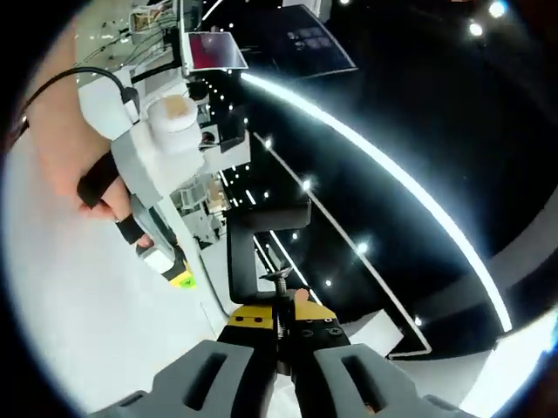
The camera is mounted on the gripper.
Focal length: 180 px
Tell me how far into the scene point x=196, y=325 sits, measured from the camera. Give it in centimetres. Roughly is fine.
It's roughly 32 centimetres from the lens.
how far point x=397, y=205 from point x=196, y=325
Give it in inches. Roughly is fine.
roughly 101 inches
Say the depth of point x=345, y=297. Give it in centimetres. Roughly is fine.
It's roughly 380 centimetres from the lens.
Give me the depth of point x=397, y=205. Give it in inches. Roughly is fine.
The depth is 87 inches.
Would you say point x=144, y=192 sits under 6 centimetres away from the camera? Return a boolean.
false
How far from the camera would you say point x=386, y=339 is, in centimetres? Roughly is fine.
Roughly 223 centimetres from the viewpoint.
